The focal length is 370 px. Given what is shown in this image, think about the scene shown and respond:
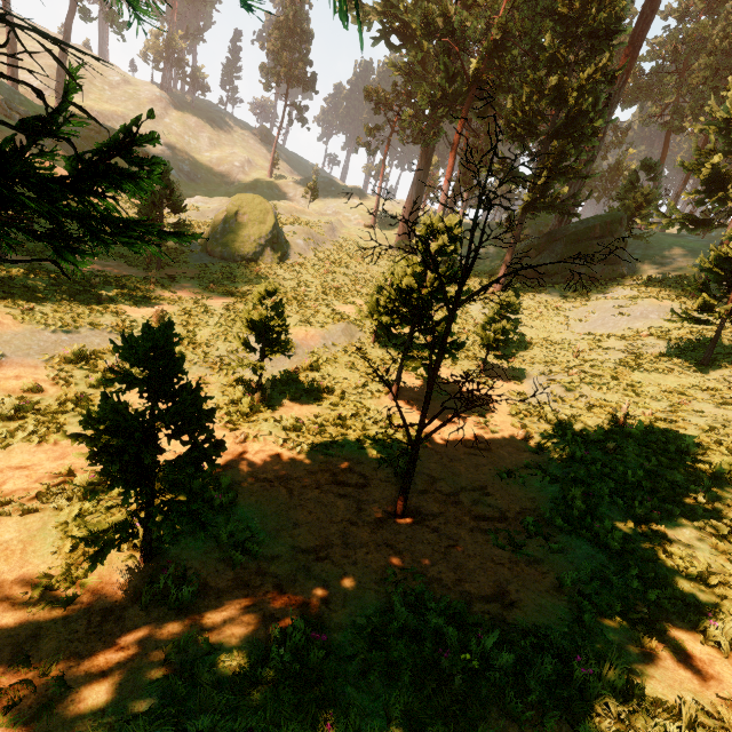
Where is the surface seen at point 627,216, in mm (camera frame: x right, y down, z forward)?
(22738, -12986, 31844)

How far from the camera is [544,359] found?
60.6 feet

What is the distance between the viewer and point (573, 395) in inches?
544

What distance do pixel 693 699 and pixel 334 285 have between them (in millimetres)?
23395

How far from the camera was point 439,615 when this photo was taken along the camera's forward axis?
5.16 meters

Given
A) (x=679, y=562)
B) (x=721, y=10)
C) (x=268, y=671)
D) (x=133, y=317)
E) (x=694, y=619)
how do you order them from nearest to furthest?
(x=268, y=671) < (x=694, y=619) < (x=679, y=562) < (x=133, y=317) < (x=721, y=10)

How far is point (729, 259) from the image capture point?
574 inches

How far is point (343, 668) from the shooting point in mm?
4359

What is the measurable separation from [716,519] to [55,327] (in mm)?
18426

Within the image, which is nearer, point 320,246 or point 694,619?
point 694,619

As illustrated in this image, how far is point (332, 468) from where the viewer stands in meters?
8.58

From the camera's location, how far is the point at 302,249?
29297 mm

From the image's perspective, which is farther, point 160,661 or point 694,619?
point 694,619

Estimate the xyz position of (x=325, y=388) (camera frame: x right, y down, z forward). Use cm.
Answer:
(-142, 78, 1280)

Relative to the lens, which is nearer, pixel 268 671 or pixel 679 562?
pixel 268 671

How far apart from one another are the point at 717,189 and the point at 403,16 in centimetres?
2672

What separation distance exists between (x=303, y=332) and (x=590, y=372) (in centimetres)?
1225

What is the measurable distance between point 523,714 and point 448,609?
1.56 meters

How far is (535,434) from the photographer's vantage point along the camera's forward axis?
38.0 ft

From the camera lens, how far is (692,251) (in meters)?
33.7

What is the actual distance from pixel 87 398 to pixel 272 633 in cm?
872

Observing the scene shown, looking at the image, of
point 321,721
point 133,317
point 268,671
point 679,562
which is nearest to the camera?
point 321,721

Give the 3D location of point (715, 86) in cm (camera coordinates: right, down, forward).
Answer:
(3646, -2918, 3819)
